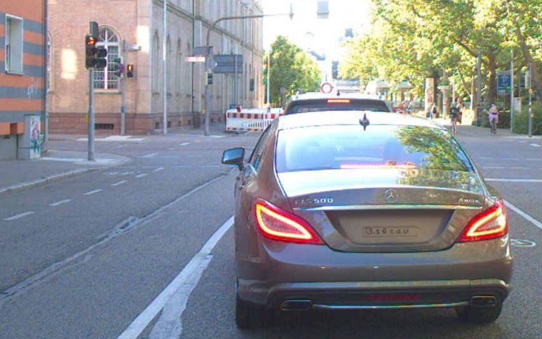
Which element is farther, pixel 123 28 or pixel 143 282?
pixel 123 28

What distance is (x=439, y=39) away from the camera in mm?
67777

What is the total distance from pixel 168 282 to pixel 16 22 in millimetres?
18936

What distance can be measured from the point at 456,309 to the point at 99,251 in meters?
4.89

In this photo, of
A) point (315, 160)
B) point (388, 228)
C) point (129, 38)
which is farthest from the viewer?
point (129, 38)

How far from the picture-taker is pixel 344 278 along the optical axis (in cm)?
602

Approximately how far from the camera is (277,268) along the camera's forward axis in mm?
6102

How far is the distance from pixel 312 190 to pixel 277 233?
0.32 metres

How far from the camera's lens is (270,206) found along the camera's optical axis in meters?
6.39

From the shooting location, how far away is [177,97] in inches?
2053

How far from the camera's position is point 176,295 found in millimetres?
8372

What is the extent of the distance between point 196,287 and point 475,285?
320 cm

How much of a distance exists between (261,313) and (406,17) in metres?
68.4

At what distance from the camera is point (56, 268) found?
33.2ft

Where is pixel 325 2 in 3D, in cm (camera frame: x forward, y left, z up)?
(4805, -259, 754)

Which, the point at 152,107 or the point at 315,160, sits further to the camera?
the point at 152,107

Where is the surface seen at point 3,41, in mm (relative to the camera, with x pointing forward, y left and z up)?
(25005, 6379, 2935)

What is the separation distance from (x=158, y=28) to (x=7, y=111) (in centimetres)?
2220

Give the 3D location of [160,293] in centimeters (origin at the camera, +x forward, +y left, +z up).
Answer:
(859, 90, -97)

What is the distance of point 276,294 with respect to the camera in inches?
241

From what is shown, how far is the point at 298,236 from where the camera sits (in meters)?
6.14

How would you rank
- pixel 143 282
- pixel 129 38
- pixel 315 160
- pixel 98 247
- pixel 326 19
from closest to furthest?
pixel 315 160
pixel 143 282
pixel 98 247
pixel 129 38
pixel 326 19

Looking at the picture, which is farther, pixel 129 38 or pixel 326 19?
pixel 326 19
